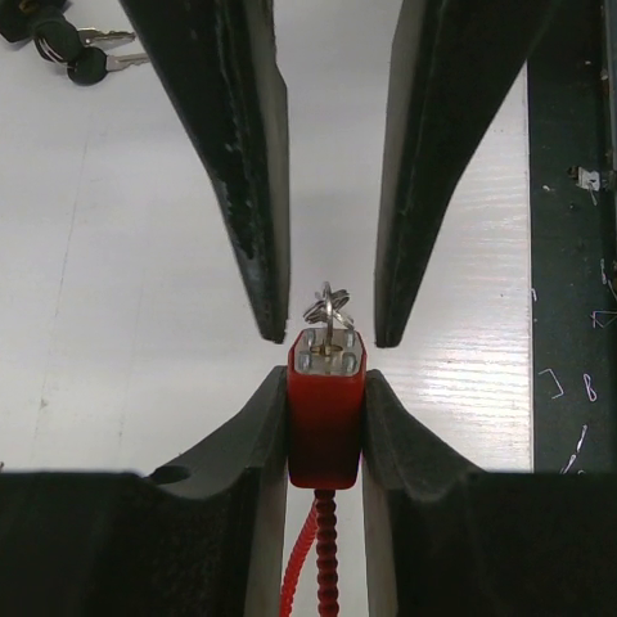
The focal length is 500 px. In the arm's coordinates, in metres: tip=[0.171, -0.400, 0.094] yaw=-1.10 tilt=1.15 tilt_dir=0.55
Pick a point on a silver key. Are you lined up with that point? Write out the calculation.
Silver key: pixel (117, 63)
Where the gripper would land, going straight down: (325, 377)
Offset right in the image ≈ -0.137 m
Offset up in the image ≈ 0.194 m
Image right, in the arm's axes = (cos(yaw), sin(yaw)) = (cos(-1.10), sin(-1.10)) = (0.454, -0.891)
Image up, in the arm's axes = (-sin(yaw), cos(yaw)) = (0.891, 0.454)
Move = offset right × image right + offset up × image up = -0.137 × (0.454, -0.891) + 0.194 × (0.891, 0.454) = (0.111, 0.210) m
Goal = tip + move = (0.171, -0.400) + (0.111, 0.210) = (0.282, -0.190) m
Distance to move = √(0.111² + 0.210²) = 0.238 m
Lined up (within 0.02 m)? 0.238 ≥ 0.02, so no
